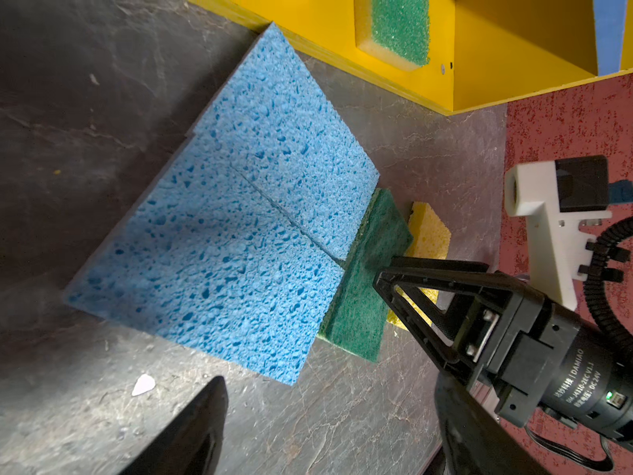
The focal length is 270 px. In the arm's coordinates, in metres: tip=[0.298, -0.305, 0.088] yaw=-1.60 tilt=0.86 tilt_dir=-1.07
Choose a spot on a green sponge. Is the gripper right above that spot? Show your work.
Green sponge: at (351, 329)
Where the gripper would land: (244, 336)
Gap right in the image ≈ 0.085 m
Gap up in the image ≈ -0.021 m, ignoring height (the point only appears above the landing spot because of the viewpoint)
Image right, in the arm's axes = (cos(yaw), sin(yaw)) = (cos(-1.60), sin(-1.60)) = (-0.029, -1.000)
Image up, in the arm's axes = (-sin(yaw), cos(yaw)) = (1.000, -0.029)
Move = gap right * image right + gap up * image up = 0.085 * (-0.029, -1.000) + (-0.021) * (1.000, -0.029) = (-0.023, -0.084) m
Goal = tip + move = (0.298, -0.305) + (-0.023, -0.084) = (0.275, -0.389) m
Length of the move = sqrt((-0.023)^2 + (-0.084)^2) = 0.087 m
Lined up (within 0.02 m)? 0.087 >= 0.02, so no
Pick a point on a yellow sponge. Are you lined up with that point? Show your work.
Yellow sponge: at (430, 233)
Where the gripper would land: (244, 336)
Gap right in the image ≈ 0.207 m
Gap up in the image ≈ 0.040 m
Image right, in the arm's axes = (cos(yaw), sin(yaw)) = (cos(-1.60), sin(-1.60)) = (-0.029, -1.000)
Image up, in the arm's axes = (-sin(yaw), cos(yaw)) = (1.000, -0.029)
Move = gap right * image right + gap up * image up = 0.207 * (-0.029, -1.000) + 0.040 * (1.000, -0.029) = (0.034, -0.208) m
Goal = tip + move = (0.298, -0.305) + (0.034, -0.208) = (0.332, -0.513) m
Length of the move = sqrt(0.034^2 + (-0.208)^2) = 0.211 m
Lined up (within 0.02 m)? 0.211 >= 0.02, so no
